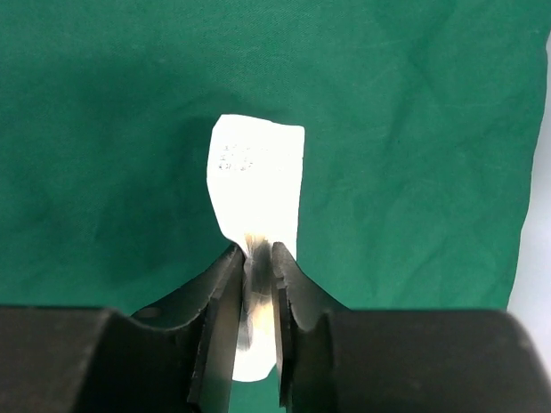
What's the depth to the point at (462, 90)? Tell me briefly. 0.21 m, roughly.
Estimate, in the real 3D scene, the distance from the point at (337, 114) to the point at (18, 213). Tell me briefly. Straight line: 0.15 m.
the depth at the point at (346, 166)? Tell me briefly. Estimated at 0.19 m.
